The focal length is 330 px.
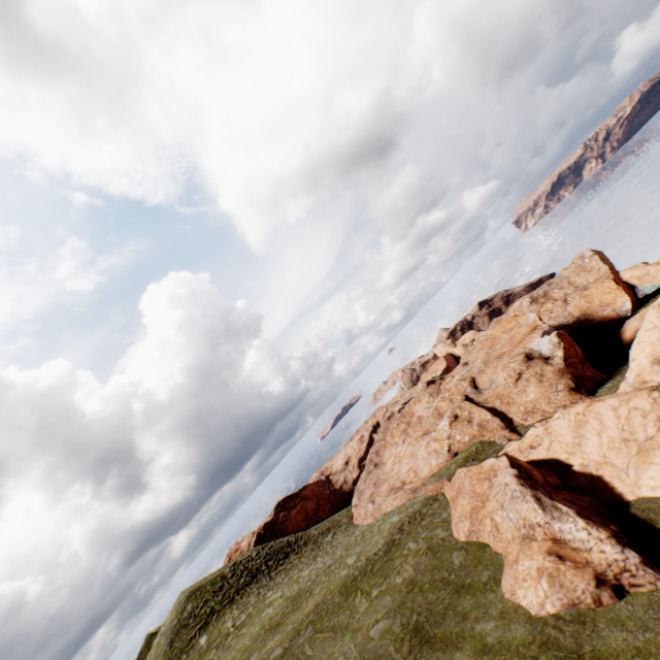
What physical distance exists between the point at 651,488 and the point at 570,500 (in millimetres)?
3209

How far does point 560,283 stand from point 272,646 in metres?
70.6

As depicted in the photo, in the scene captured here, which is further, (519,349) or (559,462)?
(519,349)

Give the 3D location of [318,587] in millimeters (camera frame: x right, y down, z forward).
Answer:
(-946, 20516, 26312)

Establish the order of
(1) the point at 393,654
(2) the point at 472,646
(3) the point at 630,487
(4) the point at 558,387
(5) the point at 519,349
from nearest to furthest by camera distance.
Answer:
(2) the point at 472,646
(1) the point at 393,654
(3) the point at 630,487
(4) the point at 558,387
(5) the point at 519,349

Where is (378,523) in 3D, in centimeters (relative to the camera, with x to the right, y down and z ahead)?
(481, 1901, 3244)

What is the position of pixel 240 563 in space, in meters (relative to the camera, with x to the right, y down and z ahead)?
(-11.19, 29.31, 41.41)

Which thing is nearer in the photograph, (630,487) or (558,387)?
(630,487)

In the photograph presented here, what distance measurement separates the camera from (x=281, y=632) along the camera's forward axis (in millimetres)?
22562

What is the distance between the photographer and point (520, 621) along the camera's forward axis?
40.0 ft

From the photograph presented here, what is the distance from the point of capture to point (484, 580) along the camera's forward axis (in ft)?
51.2

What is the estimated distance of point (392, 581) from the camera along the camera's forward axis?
20.3 meters

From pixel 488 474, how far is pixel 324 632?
1408 cm

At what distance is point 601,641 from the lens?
9.98 m

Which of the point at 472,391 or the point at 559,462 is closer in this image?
the point at 559,462

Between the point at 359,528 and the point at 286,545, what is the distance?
11515mm

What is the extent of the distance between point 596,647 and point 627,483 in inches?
356

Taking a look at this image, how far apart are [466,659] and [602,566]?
234 inches

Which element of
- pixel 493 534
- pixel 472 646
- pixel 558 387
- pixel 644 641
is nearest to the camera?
pixel 644 641

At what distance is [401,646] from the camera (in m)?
14.1

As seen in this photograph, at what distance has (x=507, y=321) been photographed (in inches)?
2090

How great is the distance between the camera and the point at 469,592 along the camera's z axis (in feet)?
50.3

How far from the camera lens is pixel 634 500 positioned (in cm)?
1507
